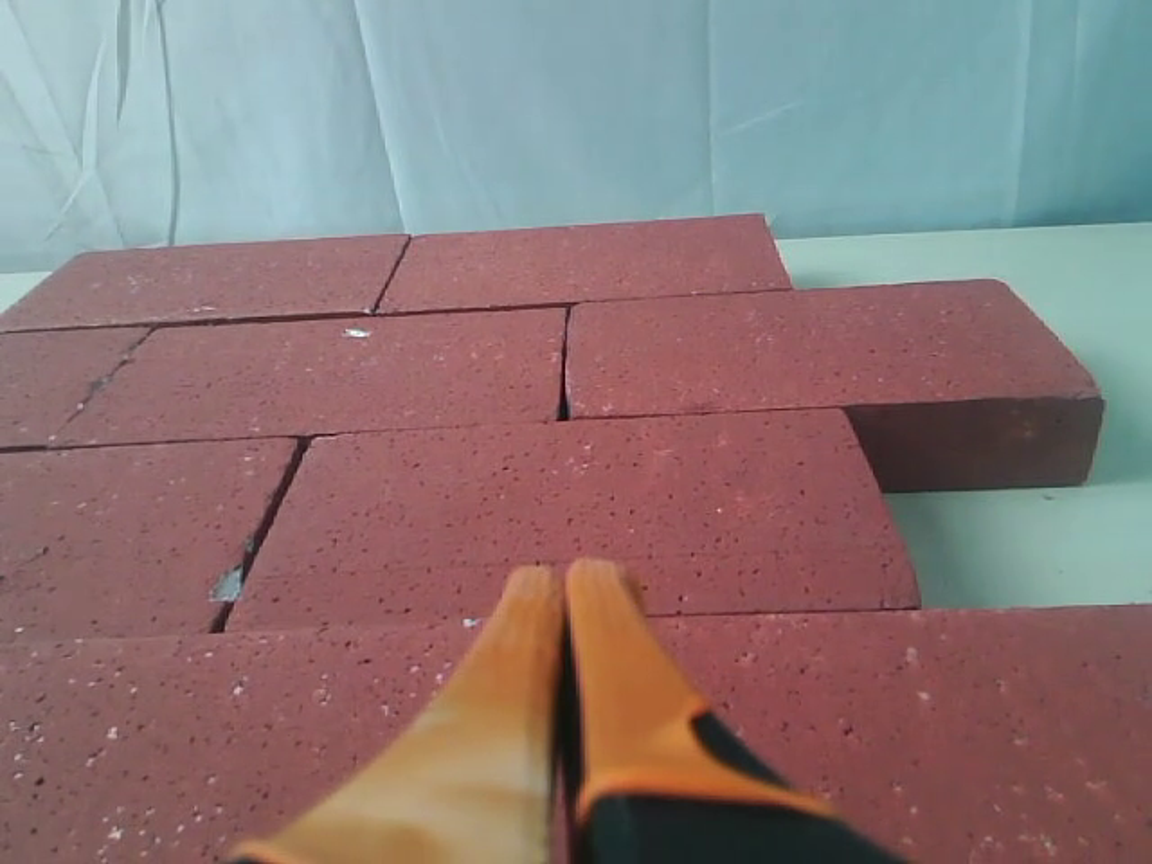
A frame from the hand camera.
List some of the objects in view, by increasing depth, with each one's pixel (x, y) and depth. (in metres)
red brick: [945, 737]; 0.252 m
red brick: [171, 751]; 0.266 m
red brick: [746, 512]; 0.339 m
red brick: [132, 540]; 0.353 m
red brick: [942, 386]; 0.401 m
red brick: [346, 375]; 0.453 m
red brick: [47, 377]; 0.476 m
red brick: [717, 254]; 0.543 m
red brick: [297, 278]; 0.559 m

